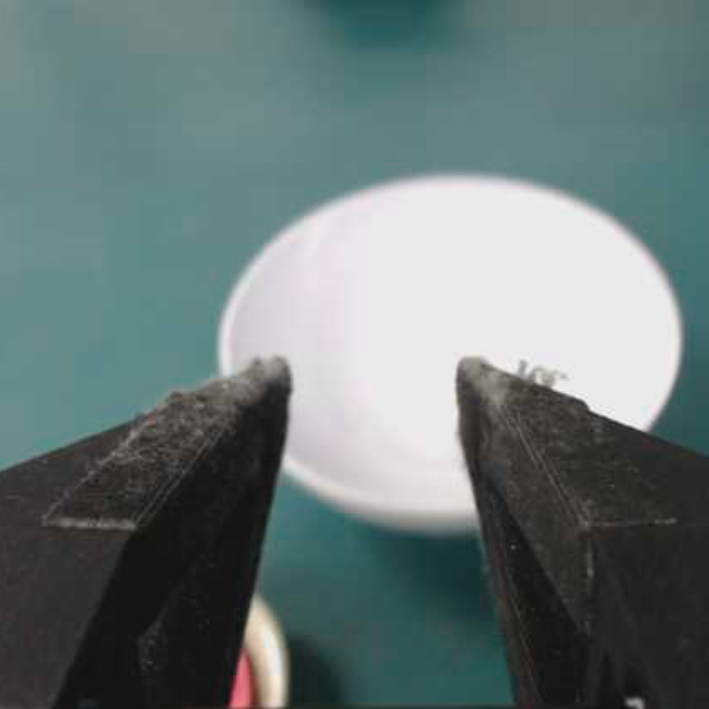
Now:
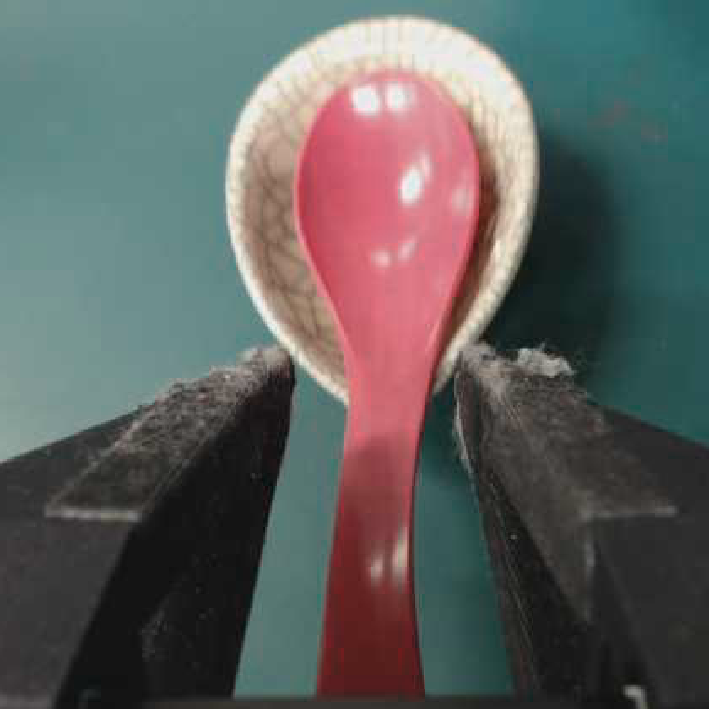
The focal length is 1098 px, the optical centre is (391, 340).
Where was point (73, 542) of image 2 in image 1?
on the gripper
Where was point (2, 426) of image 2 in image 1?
out of view
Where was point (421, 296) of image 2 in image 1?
out of view
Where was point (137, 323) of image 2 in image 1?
out of view
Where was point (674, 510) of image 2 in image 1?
on the gripper
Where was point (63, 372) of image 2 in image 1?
out of view
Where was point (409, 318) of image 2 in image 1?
out of view
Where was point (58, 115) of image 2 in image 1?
out of view
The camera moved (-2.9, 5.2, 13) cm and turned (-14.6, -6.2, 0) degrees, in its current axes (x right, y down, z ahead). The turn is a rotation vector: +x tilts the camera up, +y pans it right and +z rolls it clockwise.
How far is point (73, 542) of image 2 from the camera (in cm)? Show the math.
Match in image 1: it moves with the camera, so can't triangulate
Depth ≈ 8.6 cm
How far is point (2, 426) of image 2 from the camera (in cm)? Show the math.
Match in image 1: out of view, so can't triangulate
Depth ≈ 22.7 cm
